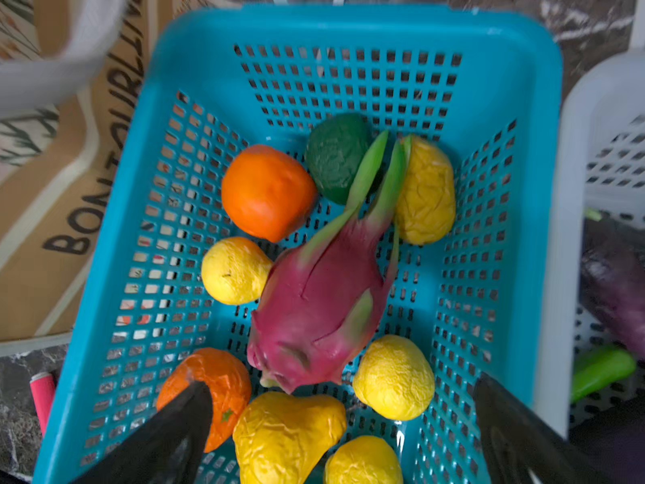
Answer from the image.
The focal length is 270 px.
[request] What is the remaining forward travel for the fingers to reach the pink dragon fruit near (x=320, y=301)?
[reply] 69mm.
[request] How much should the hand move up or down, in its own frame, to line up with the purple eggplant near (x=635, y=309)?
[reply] 30mm down.
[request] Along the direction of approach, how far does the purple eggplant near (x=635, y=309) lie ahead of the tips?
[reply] 74mm.
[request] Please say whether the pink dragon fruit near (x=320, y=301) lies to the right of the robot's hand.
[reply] Nope.
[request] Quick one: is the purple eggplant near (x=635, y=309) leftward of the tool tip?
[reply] Nope.
